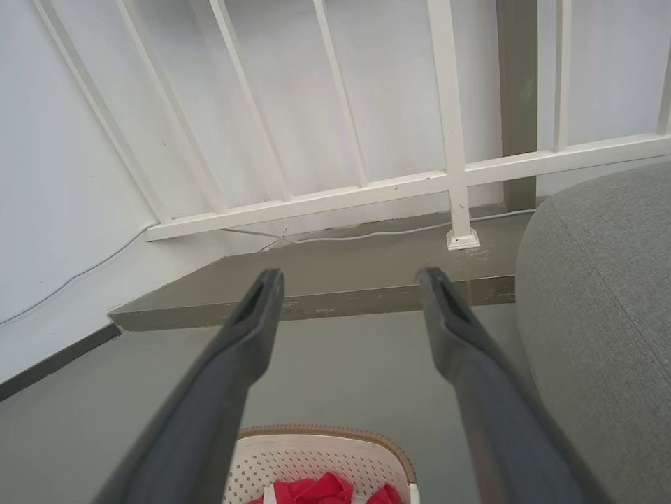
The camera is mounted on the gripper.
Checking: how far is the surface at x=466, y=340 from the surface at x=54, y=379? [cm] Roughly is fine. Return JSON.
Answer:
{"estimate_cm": 118}
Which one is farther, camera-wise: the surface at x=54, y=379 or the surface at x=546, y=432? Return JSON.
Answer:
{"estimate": "surface at x=54, y=379"}
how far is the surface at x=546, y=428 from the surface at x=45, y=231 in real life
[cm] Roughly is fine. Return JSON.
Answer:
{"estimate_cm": 109}
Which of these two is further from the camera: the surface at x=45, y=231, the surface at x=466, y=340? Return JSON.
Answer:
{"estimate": "surface at x=45, y=231"}
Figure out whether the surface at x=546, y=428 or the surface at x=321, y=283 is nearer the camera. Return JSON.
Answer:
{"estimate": "surface at x=546, y=428"}
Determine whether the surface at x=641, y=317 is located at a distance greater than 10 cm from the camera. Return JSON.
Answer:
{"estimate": true}
